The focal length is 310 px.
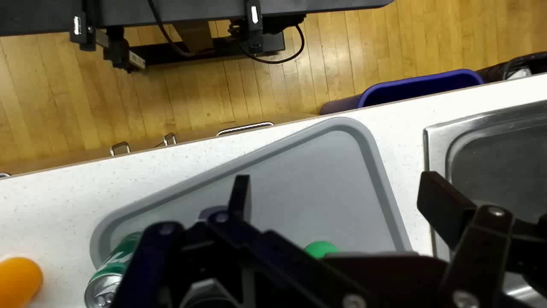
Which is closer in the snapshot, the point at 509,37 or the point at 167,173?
the point at 167,173

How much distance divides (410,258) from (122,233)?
420mm

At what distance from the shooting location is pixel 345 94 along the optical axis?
1349mm

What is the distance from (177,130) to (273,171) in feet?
2.983

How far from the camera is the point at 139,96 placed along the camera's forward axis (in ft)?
3.972

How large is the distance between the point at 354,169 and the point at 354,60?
3.231ft

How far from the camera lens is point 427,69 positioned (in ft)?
4.577

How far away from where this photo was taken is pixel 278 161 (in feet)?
1.449

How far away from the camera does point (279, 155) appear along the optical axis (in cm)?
44.1

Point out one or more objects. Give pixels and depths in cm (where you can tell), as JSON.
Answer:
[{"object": "orange cup", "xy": [17, 279], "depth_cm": 37.0}, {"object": "grey tray", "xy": [307, 179], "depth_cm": 45.2}, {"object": "green cup", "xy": [320, 248]}, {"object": "green Sprite can", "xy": [116, 265], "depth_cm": 33.3}]

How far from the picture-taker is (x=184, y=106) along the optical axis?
1.244 m

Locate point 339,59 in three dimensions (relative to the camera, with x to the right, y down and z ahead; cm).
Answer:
(26.8, -38.5, 131.8)

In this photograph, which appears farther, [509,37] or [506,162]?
[509,37]

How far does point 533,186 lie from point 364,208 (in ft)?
0.995

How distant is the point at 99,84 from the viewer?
1.181 m

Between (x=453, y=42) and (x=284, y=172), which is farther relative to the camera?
(x=453, y=42)

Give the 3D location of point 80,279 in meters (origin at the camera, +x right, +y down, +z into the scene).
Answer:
(-0.266, 0.175, 0.424)

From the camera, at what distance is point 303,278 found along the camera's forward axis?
7.7 centimetres
